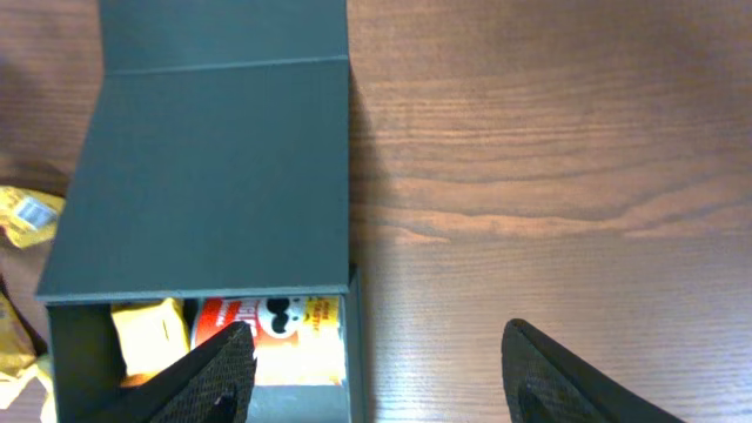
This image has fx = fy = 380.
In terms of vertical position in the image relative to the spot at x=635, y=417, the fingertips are further up.
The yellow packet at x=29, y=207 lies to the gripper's left.
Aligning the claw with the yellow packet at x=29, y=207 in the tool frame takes 10 inches left and 2 inches down.
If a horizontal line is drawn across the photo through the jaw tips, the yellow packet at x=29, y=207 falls above it.
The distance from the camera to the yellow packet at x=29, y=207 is 11 inches.
